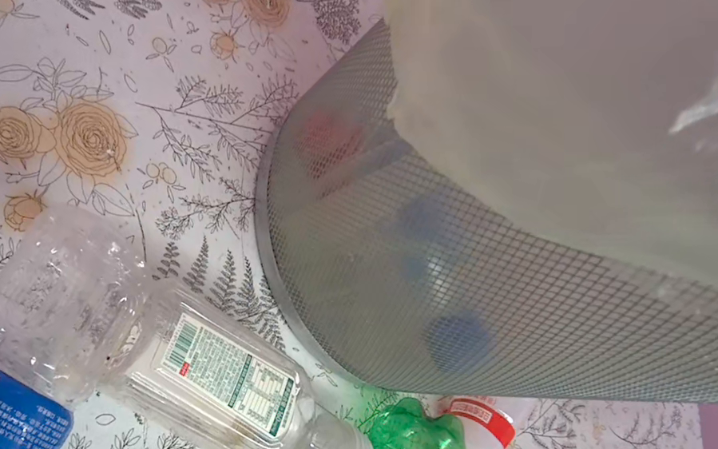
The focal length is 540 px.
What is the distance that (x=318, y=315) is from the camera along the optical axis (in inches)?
12.77

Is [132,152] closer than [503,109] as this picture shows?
No

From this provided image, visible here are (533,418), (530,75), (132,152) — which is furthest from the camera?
(533,418)

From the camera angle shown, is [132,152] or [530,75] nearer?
[530,75]

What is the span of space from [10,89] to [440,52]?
221 mm

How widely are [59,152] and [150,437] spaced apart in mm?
154

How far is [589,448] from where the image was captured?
0.55 meters

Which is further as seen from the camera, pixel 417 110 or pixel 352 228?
pixel 352 228

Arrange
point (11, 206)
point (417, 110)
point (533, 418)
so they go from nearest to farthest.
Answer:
point (417, 110) → point (11, 206) → point (533, 418)

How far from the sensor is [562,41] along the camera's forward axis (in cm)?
15.8

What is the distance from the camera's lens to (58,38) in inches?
11.40

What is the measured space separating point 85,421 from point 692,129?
0.852 ft

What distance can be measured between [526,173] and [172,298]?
0.505 ft

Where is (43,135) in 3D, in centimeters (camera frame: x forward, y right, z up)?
(26.9, -16.9, 4.6)

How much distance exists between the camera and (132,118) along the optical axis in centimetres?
30.8

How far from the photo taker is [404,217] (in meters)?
0.26

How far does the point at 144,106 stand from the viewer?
0.32m

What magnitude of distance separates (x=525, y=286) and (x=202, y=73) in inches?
9.15

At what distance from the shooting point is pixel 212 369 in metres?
0.24

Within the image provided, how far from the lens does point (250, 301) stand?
0.33 metres

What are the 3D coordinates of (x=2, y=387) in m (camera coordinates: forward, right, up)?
(0.174, -0.134, -0.056)

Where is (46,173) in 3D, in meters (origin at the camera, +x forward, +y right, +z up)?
(0.265, -0.166, 0.026)

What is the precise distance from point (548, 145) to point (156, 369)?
0.17 meters
